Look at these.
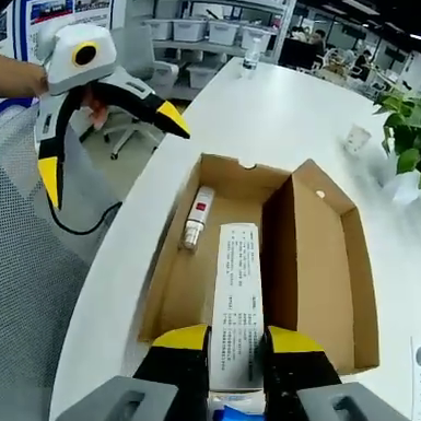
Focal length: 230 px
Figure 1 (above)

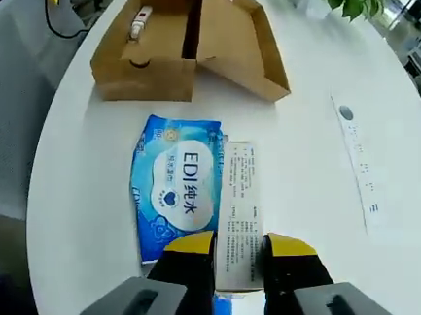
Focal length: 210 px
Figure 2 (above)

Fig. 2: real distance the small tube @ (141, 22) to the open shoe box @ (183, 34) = 9.9 cm
